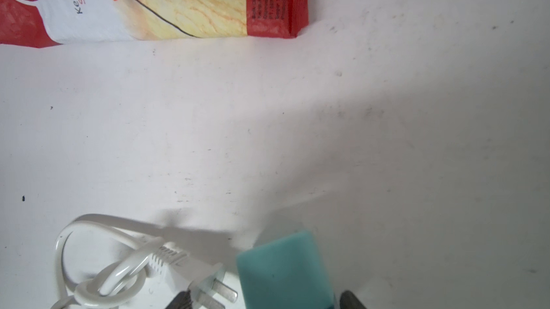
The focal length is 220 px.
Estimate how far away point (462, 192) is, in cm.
10.7
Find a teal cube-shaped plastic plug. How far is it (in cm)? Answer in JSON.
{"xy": [284, 282], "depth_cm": 10.1}
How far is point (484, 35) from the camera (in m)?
0.112
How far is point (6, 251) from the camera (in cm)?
20.4
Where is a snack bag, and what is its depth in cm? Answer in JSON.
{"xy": [38, 15], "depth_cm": 17.5}
